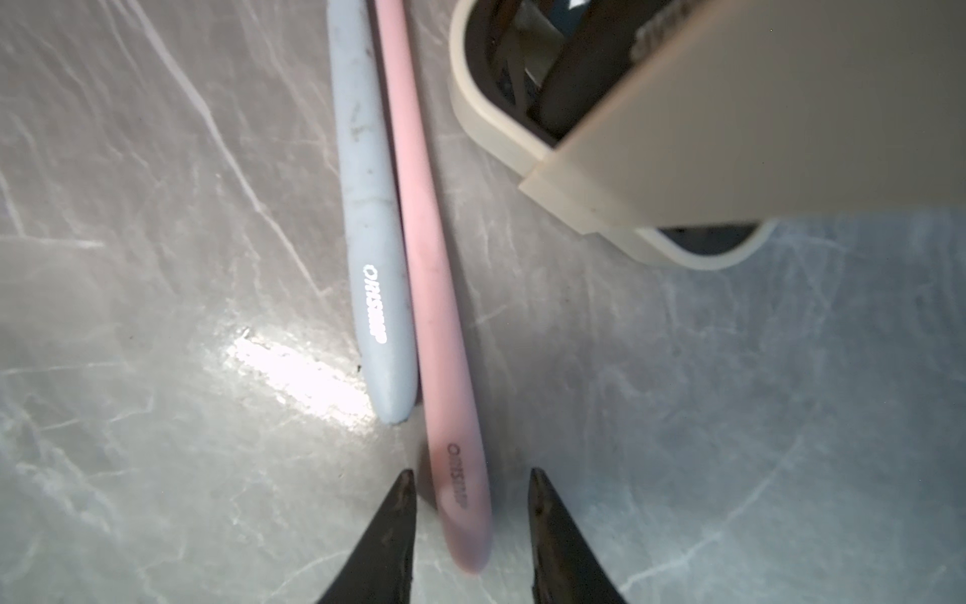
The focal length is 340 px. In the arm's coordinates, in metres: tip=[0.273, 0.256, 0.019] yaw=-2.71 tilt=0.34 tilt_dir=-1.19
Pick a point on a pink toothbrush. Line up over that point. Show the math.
Pink toothbrush: pixel (428, 262)
Where the gripper would land: (474, 487)
Error right in the image ≈ -0.011 m
Error up in the image ≈ 0.059 m
Image right, in the arm's axes = (cos(yaw), sin(yaw)) = (cos(-2.71), sin(-2.71)) = (-0.908, -0.418)
Image up, in the arm's axes = (-sin(yaw), cos(yaw)) = (0.418, -0.908)
Move = error right × image right + error up × image up = -0.011 × (-0.908, -0.418) + 0.059 × (0.418, -0.908) = (0.035, -0.049) m
Goal = tip + move = (0.273, 0.256) + (0.035, -0.049) = (0.308, 0.207) m
Length of the move = √(0.035² + (-0.049)²) = 0.060 m
Already lined up (within 0.02 m)? 0.060 ≥ 0.02, so no
